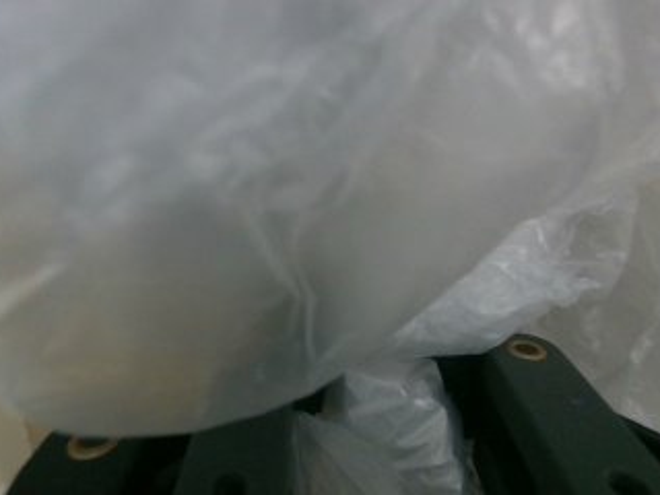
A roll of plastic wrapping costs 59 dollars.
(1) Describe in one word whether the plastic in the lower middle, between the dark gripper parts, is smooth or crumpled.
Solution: Crumpled
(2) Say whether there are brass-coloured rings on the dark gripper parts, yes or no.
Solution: Yes, there are.
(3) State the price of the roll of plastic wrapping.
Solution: 59 dollars
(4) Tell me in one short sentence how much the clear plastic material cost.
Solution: I can't tell its cost from the photo.
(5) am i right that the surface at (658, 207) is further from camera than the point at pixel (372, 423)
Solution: Yep.
